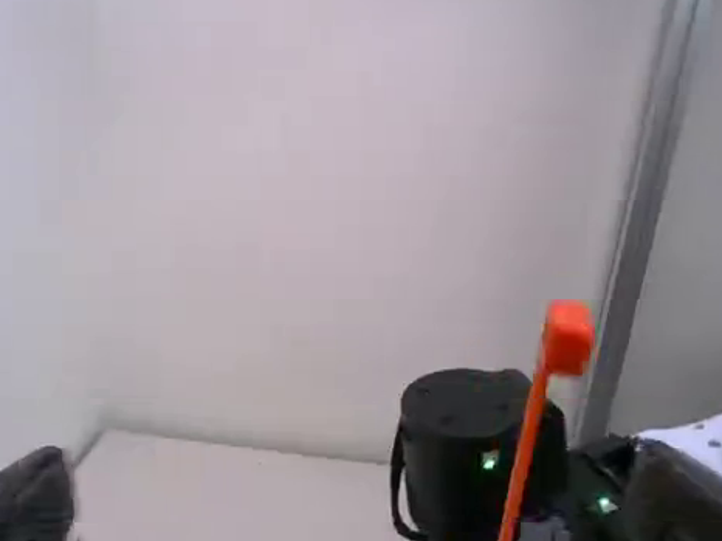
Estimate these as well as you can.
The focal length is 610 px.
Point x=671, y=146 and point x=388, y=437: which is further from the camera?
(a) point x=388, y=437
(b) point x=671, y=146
(a)
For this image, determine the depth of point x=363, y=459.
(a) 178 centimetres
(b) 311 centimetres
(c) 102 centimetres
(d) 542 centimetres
(c)
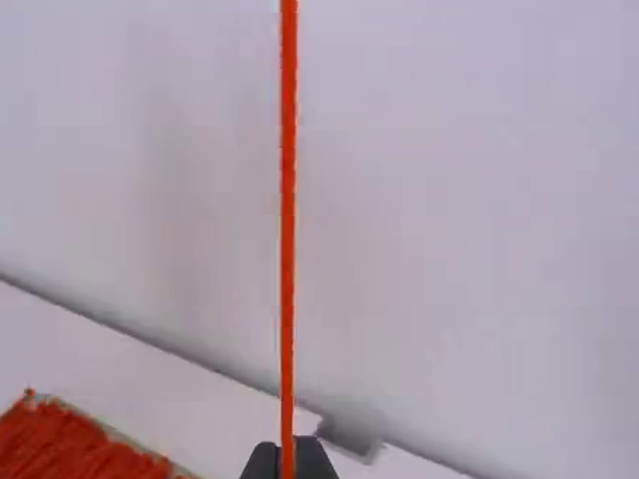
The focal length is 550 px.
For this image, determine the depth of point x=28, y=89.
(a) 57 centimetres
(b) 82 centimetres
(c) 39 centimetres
(a)
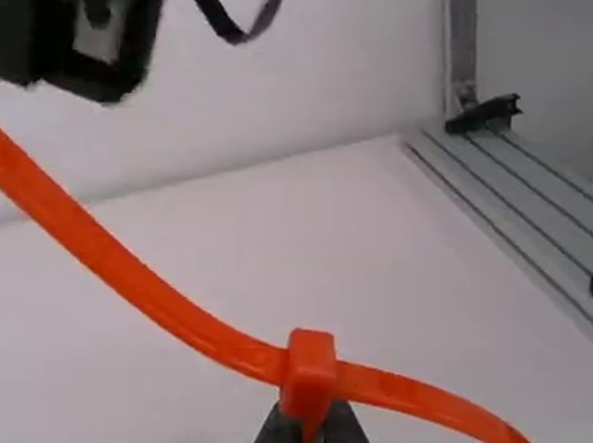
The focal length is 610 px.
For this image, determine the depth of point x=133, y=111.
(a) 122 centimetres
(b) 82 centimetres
(b)
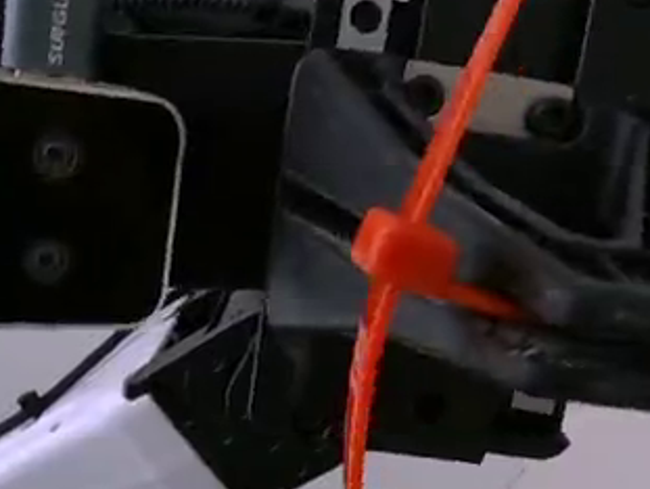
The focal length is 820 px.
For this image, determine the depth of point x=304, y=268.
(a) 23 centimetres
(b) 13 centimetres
(b)
